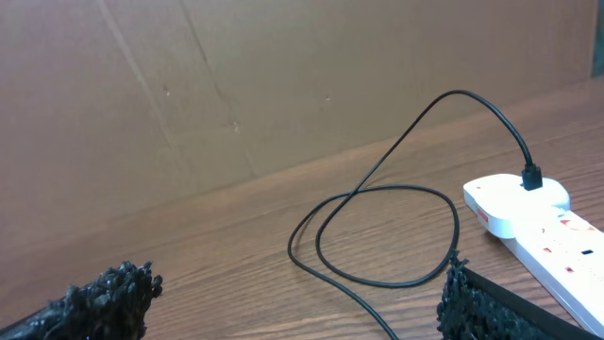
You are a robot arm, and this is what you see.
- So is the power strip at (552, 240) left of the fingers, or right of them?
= right
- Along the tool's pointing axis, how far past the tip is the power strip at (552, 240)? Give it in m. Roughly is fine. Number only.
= 0.14
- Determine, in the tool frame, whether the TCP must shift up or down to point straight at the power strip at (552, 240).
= down
